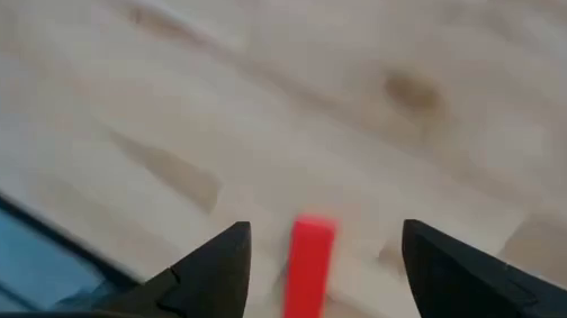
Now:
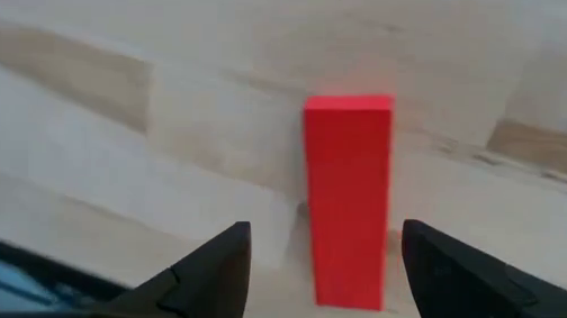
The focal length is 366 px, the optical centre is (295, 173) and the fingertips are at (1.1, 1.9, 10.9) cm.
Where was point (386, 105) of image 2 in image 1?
[331, 226]
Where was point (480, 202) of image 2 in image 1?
[373, 285]
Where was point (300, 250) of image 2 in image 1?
[276, 298]
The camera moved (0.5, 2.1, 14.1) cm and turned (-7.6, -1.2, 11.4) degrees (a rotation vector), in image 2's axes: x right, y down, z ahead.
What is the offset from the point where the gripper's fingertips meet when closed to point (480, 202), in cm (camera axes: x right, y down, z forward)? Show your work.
In image 1: (373, 285)
Lens distortion: small
Without the rotation = (373, 285) rotated by (7.6, 1.2, -11.4) degrees = (394, 217)
Disparity in x = 394 - 480 = -86 px
Pixels from centre = 394 - 295 = 99 px
Depth = (focal length * move right - pixels from centre * move ahead) / disparity = (366 * 0.5 - 99 * 14.1) / (-86) = (183 - 1395.9) / (-86) = -1212.9 / (-86) = 14.1 cm
Right of the camera = (x - centre x) * depth / focal length = (480 - 295) * 14.1 / 366 = 7.1 cm
Down from the camera = (y - centre y) * depth / focal length = (202 - 173) * 14.1 / 366 = 1.1 cm
From the fingertips = (right, down, depth) - fingertips = (7.1, 1.1, 14.1) - (1.1, 1.9, 10.9) = (6.0, -0.8, 3.2) cm
Between the fingers? no
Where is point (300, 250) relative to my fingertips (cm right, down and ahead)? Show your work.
In image 1: (276, 298)
Lens distortion: small
Without the rotation = (276, 298) rotated by (7.6, 1.2, -11.4) degrees = (304, 247)
Disparity in x = 304 - 300 = 4 px, too small to triangulate
Estimated depth: about 16.8 cm
Right of the camera = (x - centre x) * depth / focal length = (300 - 295) * 16.8 / 366 = 0.2 cm
Down from the camera = (y - centre y) * depth / focal length = (250 - 173) * 16.8 / 366 = 3.5 cm
From the fingertips = (right, down, depth) - fingertips = (0.2, 3.5, 16.8) - (1.1, 1.9, 10.9) = (-0.9, 1.6, 5.9) cm
Between the fingers? no
